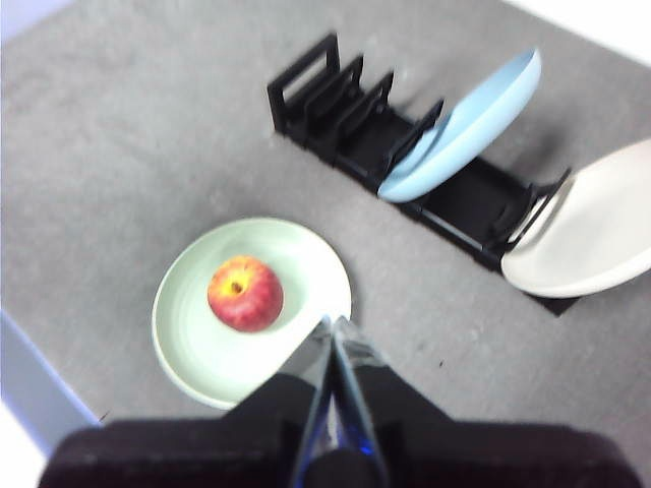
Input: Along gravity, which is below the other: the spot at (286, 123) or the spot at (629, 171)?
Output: The spot at (286, 123).
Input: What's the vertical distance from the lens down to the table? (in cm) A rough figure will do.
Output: 46 cm.
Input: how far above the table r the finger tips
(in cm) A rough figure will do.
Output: 33 cm.
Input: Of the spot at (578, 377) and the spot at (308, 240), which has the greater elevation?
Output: The spot at (308, 240).
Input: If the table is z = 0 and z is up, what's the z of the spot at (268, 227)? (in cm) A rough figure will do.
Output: 2 cm.
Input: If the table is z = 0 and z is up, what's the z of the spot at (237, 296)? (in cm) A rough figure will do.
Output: 7 cm.
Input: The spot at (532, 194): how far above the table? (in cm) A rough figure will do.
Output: 3 cm.
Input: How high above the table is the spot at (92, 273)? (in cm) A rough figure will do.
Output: 0 cm.
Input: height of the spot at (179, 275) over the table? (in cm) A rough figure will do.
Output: 2 cm.
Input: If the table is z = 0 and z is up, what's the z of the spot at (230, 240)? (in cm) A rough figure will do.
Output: 2 cm.
